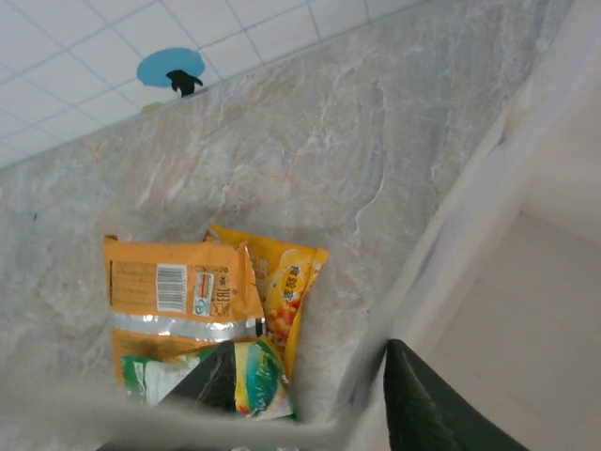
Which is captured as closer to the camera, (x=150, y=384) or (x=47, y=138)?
(x=150, y=384)

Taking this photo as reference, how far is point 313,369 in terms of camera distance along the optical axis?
336mm

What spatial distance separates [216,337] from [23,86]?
40.3cm

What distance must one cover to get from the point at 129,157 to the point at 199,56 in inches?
6.31

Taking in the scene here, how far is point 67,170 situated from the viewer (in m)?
0.52

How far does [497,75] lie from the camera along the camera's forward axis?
34.8cm

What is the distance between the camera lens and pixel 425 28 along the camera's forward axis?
1.266 feet

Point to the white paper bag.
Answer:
(488,188)

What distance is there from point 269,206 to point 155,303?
0.485 ft

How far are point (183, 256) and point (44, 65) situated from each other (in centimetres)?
30.4

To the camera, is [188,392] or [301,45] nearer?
[188,392]

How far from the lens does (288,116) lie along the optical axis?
0.42m

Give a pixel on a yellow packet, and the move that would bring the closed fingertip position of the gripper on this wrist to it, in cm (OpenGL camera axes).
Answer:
(291, 282), offset (-1.3, -1.6, -23.7)

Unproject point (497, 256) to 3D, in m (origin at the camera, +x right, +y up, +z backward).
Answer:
(0.164, -0.026, -0.309)

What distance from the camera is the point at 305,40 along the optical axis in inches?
17.68

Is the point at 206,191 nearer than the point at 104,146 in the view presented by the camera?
Yes

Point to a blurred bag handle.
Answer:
(141, 413)

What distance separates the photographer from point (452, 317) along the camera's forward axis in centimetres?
30.8

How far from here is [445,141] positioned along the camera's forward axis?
1.144 ft

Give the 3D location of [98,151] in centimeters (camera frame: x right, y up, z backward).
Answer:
(-28.8, 10.4, -50.9)
